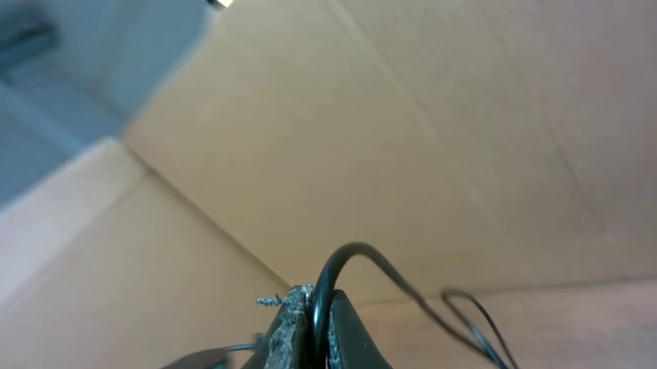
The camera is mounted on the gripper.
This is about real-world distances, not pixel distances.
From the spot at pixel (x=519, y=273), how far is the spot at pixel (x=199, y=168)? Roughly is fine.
725mm

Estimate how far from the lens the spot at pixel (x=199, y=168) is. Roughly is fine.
785mm

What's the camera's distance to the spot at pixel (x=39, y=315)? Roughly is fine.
719mm

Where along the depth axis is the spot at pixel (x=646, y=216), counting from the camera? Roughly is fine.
484mm

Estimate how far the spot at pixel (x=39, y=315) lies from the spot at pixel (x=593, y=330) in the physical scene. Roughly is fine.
1083mm

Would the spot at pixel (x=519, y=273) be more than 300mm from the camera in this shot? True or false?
true

